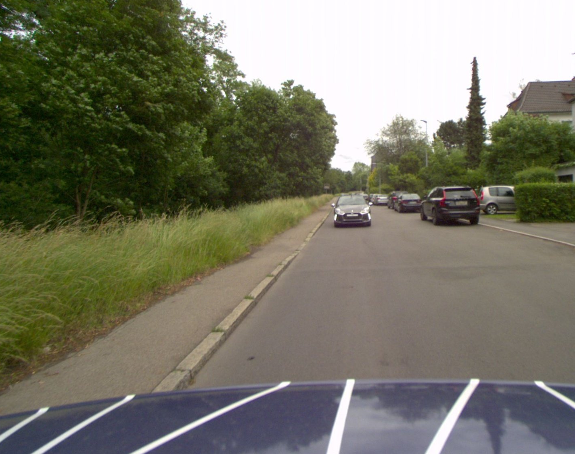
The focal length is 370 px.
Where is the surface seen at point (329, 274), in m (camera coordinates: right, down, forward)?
(0.93, 0.97, 7.70)

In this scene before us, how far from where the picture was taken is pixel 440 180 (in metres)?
31.1

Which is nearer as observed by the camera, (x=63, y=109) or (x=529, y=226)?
(x=63, y=109)

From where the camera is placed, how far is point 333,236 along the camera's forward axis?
14093mm

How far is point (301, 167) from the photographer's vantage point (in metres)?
31.5

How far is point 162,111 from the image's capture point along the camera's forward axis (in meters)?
13.3

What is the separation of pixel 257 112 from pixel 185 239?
72.6 ft

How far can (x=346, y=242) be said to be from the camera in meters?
12.4

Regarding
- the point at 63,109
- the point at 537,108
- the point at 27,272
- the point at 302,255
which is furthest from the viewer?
the point at 537,108

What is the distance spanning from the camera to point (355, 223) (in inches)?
657

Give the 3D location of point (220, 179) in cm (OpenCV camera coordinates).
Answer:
(-479, -367, 2883)

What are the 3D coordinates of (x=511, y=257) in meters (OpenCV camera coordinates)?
(5.36, 0.75, 8.04)

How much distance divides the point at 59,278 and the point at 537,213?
1576 centimetres

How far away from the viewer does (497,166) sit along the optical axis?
21553 millimetres

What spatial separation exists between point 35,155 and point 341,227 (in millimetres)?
11534

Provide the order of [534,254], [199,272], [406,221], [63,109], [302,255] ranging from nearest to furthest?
1. [199,272]
2. [534,254]
3. [302,255]
4. [63,109]
5. [406,221]

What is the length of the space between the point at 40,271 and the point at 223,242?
12.9 ft

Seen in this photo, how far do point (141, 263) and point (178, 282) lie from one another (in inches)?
30.1

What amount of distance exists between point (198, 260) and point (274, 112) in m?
23.1

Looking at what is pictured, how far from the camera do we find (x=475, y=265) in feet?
24.5

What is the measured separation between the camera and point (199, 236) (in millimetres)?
8368

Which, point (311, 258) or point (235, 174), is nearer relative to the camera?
point (311, 258)

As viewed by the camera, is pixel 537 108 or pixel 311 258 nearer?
pixel 311 258
